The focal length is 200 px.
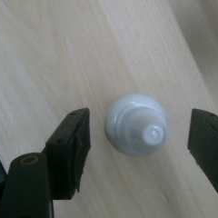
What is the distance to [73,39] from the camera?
140 mm

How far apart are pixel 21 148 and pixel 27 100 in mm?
34

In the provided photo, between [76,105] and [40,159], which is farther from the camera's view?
[76,105]

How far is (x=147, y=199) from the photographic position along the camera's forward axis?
0.141 meters

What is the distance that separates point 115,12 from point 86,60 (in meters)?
0.040

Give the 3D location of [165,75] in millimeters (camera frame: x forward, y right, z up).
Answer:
(141, 41, 24)

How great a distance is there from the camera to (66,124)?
0.085 meters

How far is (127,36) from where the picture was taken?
140 millimetres

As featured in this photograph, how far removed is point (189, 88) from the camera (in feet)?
0.462

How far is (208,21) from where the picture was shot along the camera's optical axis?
0.461ft

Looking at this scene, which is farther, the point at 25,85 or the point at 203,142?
the point at 25,85

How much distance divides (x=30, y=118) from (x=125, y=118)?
66mm

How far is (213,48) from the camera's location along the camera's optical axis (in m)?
0.141

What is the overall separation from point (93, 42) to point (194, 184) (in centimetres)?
12.7

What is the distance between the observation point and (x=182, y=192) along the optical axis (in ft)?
0.465

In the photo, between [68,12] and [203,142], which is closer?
[203,142]

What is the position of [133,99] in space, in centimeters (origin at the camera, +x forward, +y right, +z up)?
(13.7, 1.7, 0.7)
